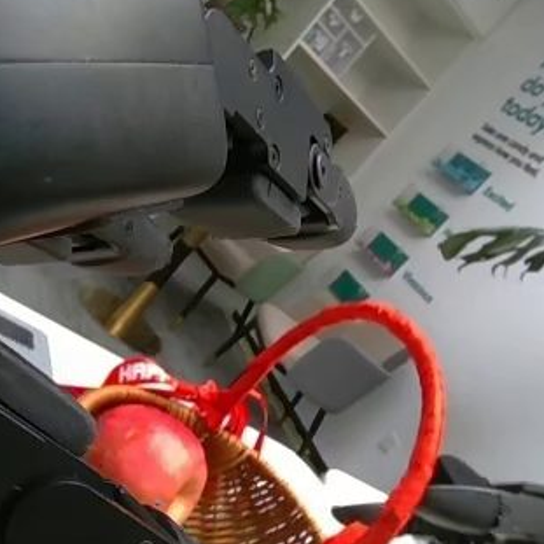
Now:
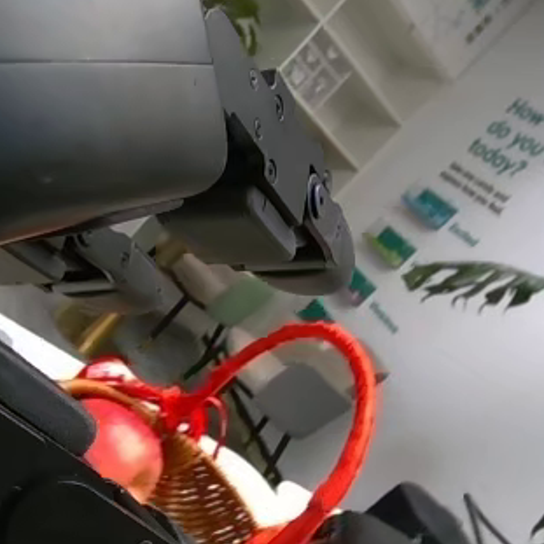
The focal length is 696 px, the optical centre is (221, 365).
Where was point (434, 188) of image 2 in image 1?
[466, 151]
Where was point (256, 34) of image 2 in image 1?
[276, 0]
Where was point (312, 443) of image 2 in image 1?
[348, 417]
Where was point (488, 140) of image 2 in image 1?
[522, 99]
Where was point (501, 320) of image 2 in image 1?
[542, 287]
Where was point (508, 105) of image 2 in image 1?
[542, 61]
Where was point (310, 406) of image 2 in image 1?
[346, 381]
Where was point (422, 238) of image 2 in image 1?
[455, 204]
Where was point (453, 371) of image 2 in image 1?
[491, 340]
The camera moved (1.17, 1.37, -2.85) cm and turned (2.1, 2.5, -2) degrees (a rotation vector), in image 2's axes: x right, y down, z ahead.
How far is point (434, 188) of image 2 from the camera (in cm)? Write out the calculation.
Same point in image 1: (466, 151)
Lens distortion: small
Without the rotation = (466, 151) rotated by (-2.1, -2.5, 2) degrees = (437, 189)
Disparity in x = 437 − 434 = 3 px, too small to triangulate
Depth by eye ≈ 359.7 cm
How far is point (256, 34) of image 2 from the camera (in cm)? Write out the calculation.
Same point in image 1: (276, 0)
Lens distortion: small
Without the rotation = (276, 0) rotated by (-2.1, -2.5, 2) degrees = (257, 34)
Disparity in x = 257 − 256 = 1 px, too small to triangulate
Depth by eye ≈ 379.5 cm
